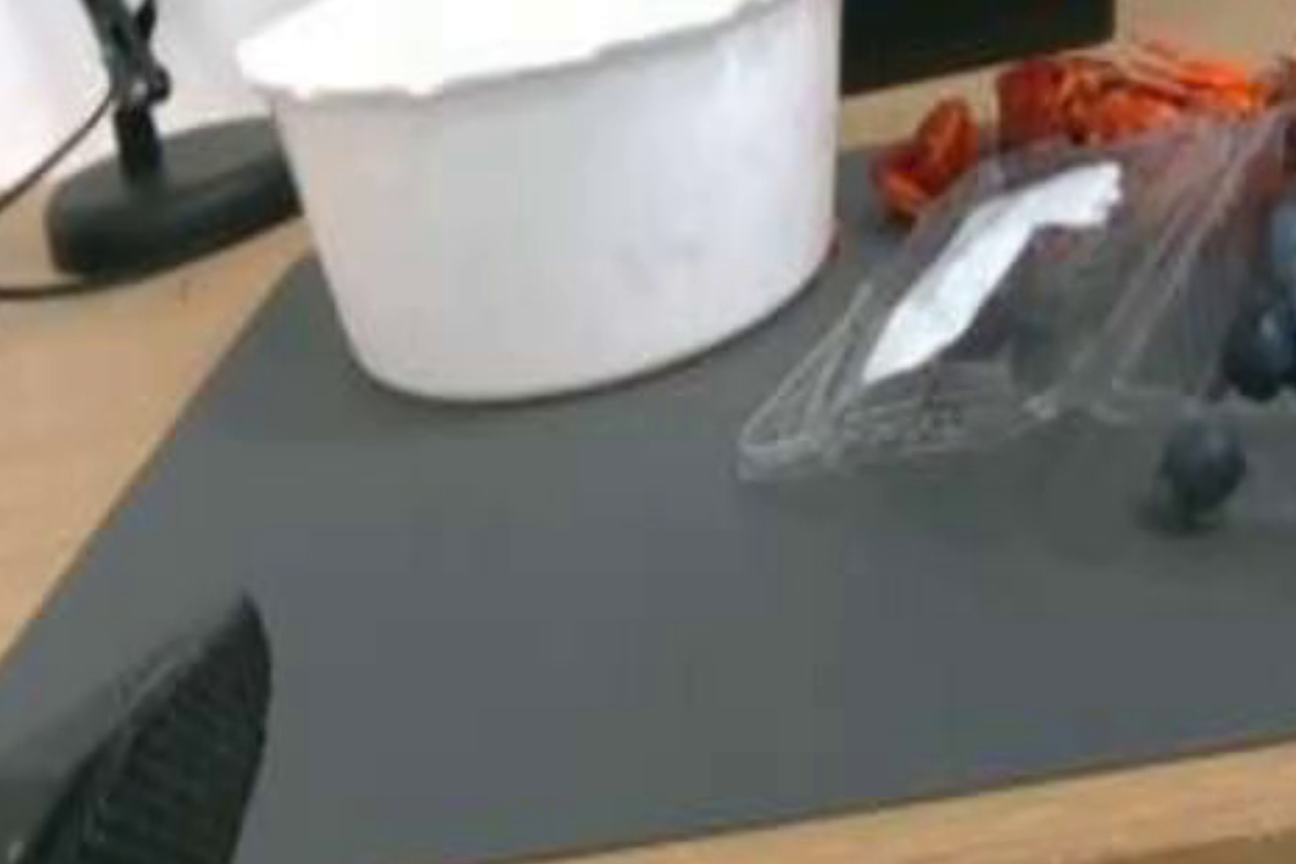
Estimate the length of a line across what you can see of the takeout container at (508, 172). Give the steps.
True span ≈ 18.2 cm
Opposite edges: (312, 222), (833, 92)
Apparent span = √((833 − 312)² + (222 − 92)²) = 537 px
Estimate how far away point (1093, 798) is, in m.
0.265
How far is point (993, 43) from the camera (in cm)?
71.1
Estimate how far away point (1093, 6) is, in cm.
71.1
